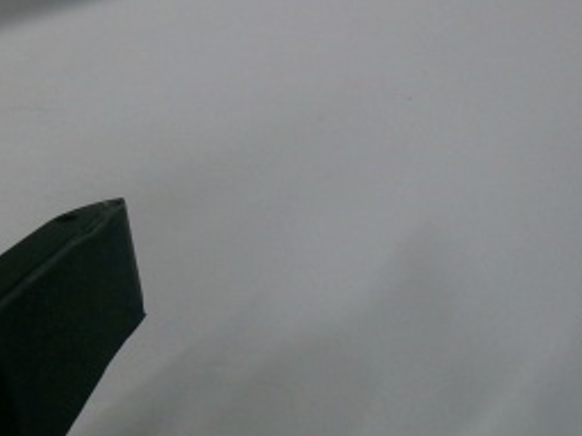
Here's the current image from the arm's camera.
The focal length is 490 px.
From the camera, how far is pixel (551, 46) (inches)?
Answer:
~8.7 inches.
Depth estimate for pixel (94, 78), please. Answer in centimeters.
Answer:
~17.7 centimeters.
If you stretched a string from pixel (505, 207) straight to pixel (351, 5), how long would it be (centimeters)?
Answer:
~11.7 centimeters.
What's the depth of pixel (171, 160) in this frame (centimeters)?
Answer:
~16.0 centimeters.
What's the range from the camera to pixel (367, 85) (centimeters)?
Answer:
~19.1 centimeters.
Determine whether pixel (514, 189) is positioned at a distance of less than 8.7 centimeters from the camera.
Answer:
Nope.
